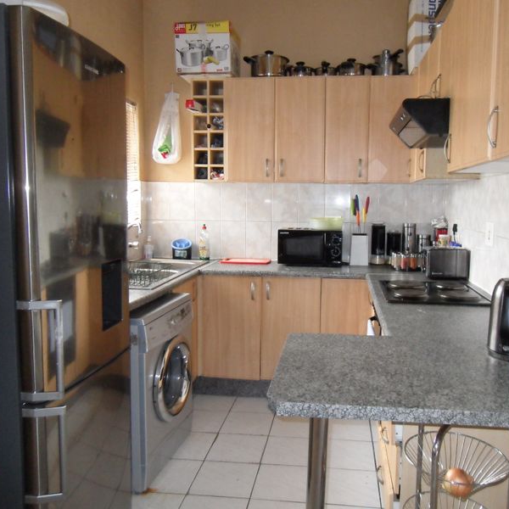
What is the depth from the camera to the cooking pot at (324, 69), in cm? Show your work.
Opposite edges: (314, 68), (335, 68)
Physical size across the view ≈ 15.2 cm
Size in pixels = 335 − 314 = 21 px
Focal length ≈ 470 px
Distance = focal length × physical size / size in pixels = 470 × 15.2 / 21 = 340.2 cm
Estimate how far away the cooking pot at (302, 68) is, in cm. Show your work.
Opposite edges: (285, 70), (315, 70)
Physical size across the view ≈ 21.8 cm
Size in pixels = 315 − 285 = 30 px
Distance = focal length × physical size / size in pixels = 470 × 21.8 / 30 = 341.5 cm
